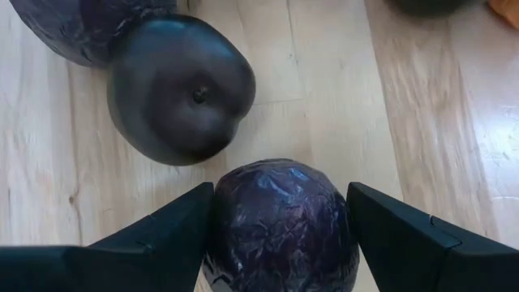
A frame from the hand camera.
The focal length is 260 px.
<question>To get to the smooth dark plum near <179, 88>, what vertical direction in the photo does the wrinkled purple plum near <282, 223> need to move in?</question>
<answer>up</answer>
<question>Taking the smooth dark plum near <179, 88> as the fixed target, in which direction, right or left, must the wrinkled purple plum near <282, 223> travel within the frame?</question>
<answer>left</answer>
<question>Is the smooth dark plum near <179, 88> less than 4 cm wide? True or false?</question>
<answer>false</answer>
